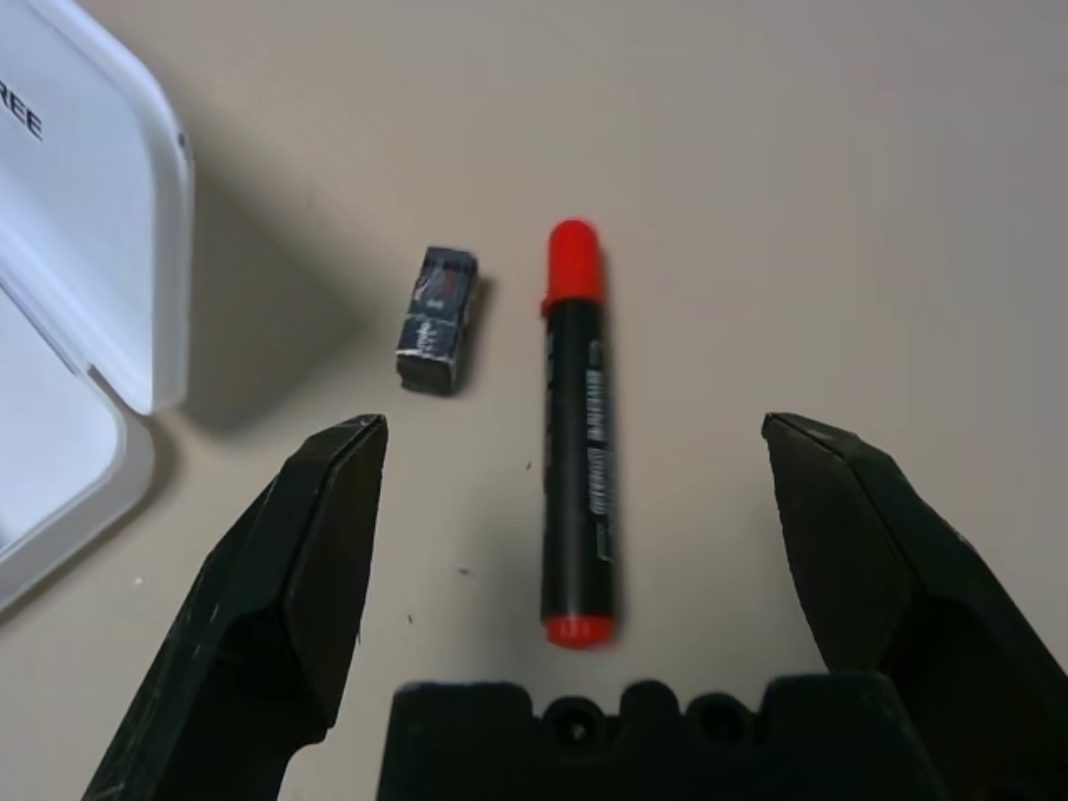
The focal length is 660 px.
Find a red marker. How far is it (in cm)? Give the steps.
Location: (579, 459)
Endpoints: (544, 433), (613, 433)
Size in pixels = 613 - 544 = 69 px
True size ≈ 1.8 cm
Distance = focal length × true size / size in pixels = 660 × 1.8 / 69 = 17.2 cm
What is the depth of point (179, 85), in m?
0.239
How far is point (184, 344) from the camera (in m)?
0.149
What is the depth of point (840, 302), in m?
0.210
